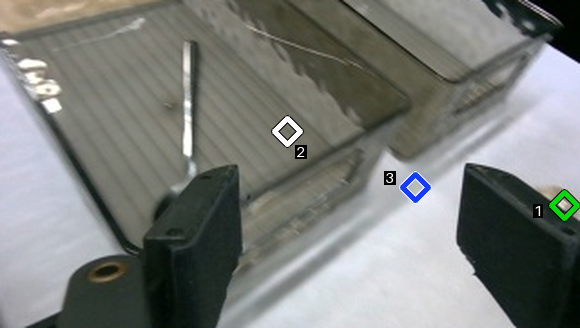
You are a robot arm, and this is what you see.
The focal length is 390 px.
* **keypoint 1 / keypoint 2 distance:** 20.8 centimeters
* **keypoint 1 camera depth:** 26.8 centimeters
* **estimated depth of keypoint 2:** 28.1 centimeters
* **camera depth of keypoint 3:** 26.8 centimeters
